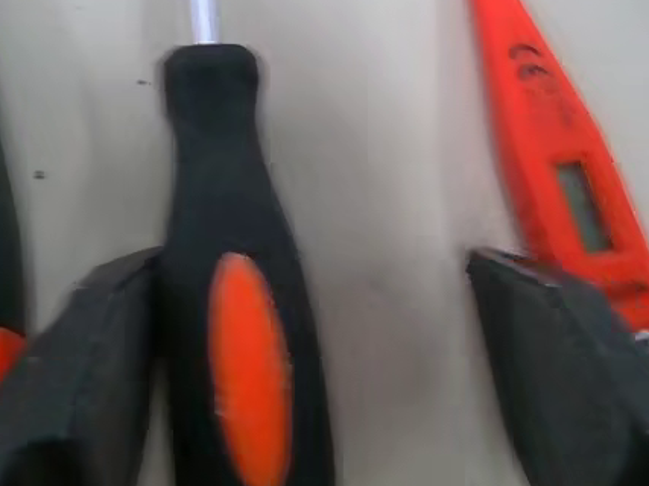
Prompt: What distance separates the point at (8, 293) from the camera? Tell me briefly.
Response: 9.1cm.

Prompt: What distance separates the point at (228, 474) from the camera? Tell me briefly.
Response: 8.0cm.

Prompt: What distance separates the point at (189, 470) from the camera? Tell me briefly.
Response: 8.2cm.

